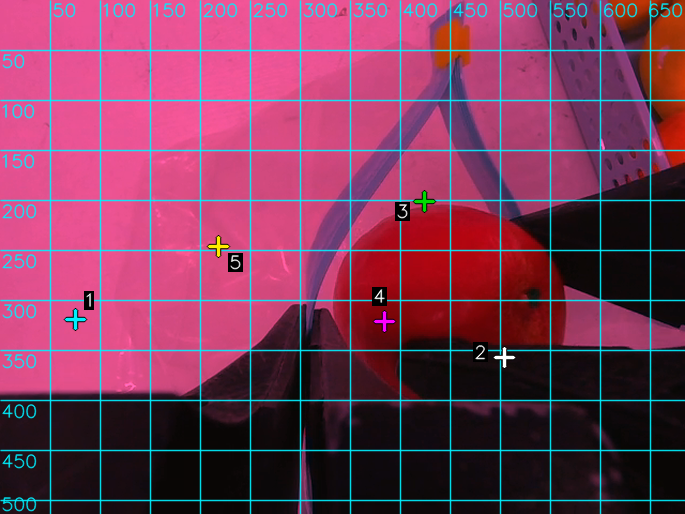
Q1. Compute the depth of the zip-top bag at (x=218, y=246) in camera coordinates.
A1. 358 millimeters

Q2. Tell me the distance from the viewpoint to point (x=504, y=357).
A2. 109 millimeters

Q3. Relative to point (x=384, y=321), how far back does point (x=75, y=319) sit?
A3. 218 millimeters

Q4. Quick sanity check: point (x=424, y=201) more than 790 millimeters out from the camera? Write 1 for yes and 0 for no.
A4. 0

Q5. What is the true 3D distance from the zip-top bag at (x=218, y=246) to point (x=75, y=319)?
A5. 131 millimeters

